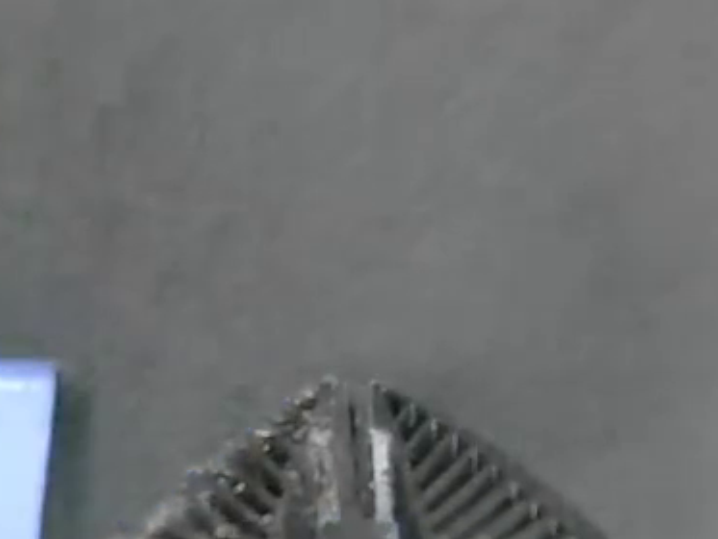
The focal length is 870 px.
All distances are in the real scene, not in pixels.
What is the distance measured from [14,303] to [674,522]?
0.451 ft

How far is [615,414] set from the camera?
17.1cm

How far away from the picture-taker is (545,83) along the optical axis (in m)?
0.151

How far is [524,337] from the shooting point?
160 mm

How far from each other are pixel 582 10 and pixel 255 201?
0.214ft

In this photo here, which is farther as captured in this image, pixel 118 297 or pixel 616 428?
pixel 616 428

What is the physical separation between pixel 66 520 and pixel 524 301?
0.085 m

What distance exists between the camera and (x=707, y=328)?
17.4 cm

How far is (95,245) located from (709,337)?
12.0cm

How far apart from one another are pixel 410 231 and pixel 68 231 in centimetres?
5.4

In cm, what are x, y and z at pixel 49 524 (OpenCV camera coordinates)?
(-4.8, 4.0, 14.0)

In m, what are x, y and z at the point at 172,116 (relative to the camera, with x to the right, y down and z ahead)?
(-0.027, -0.023, 0.132)

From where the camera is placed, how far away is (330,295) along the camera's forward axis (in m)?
0.146

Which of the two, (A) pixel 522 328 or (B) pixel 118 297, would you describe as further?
(A) pixel 522 328

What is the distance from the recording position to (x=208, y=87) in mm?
133

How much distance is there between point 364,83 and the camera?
14.0 centimetres

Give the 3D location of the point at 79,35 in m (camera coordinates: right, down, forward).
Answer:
(-0.039, -0.033, 0.126)

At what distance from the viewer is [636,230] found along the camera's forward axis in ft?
0.536

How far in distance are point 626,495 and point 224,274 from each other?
97 millimetres

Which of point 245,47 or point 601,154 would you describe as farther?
point 601,154

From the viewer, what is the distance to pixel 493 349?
0.159 m
